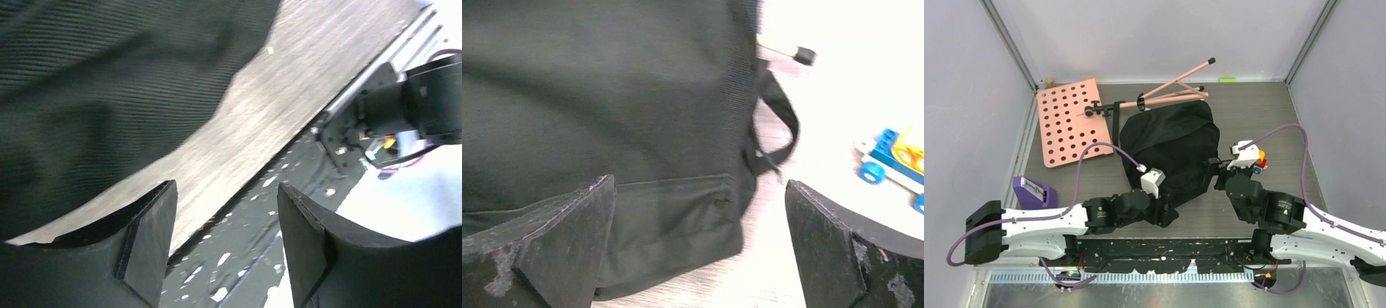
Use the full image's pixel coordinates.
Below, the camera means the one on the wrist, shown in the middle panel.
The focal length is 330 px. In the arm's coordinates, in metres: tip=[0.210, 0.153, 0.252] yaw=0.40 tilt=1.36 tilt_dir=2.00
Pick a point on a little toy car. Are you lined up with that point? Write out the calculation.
Little toy car: at (914, 168)
Where the gripper would land if lowered vertically: (738, 265)
Gap right in the picture ≈ 0.186 m
Gap up in the picture ≈ 0.082 m
Picture right, in the arm's axes = (cos(yaw), sin(yaw)) = (cos(0.40), sin(0.40)) = (0.921, 0.389)
Picture up, in the arm's axes = (-sin(yaw), cos(yaw)) = (-0.389, 0.921)
Move = gap right × picture right + gap up × picture up = 0.186 × (0.921, 0.389) + 0.082 × (-0.389, 0.921) = (0.139, 0.148) m
Target = tip + move = (0.210, 0.153) + (0.139, 0.148) = (0.349, 0.301) m
Length of the move = √(0.139² + 0.148²) = 0.203 m
Lined up (within 0.02 m)? 0.203 ≥ 0.02, so no
